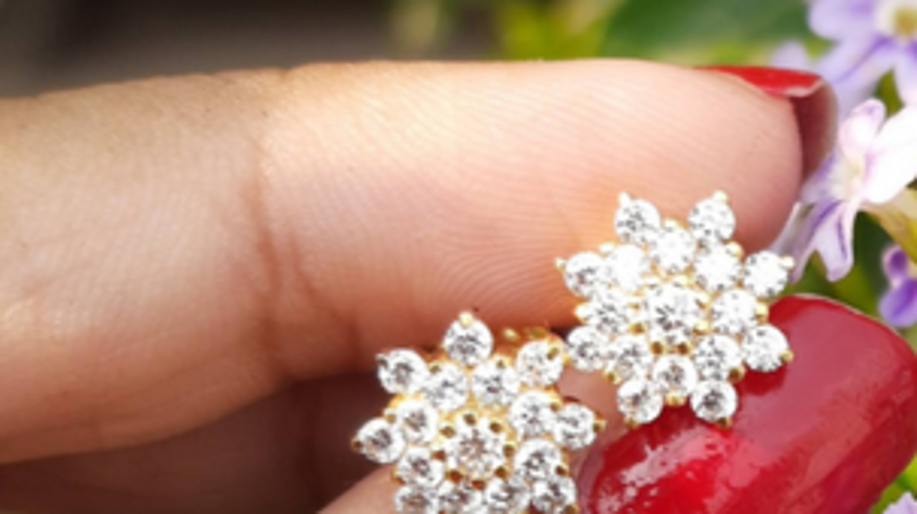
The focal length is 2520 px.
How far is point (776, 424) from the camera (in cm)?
13.5
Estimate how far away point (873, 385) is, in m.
0.136
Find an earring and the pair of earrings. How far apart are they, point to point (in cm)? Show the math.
Earring: pixel (479, 430), depth ≈ 13.7 cm
Pair of earrings: pixel (624, 334), depth ≈ 13.6 cm
Gap in the image plane ≈ 0.9 cm
Depth gap = 13.7 − 13.6 = 0.1 cm
Straight-line distance = √(gap in the image plane² + depth gap²) = √(0.9² + 0.1²) = 0.9 cm
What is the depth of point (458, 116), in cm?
15.6
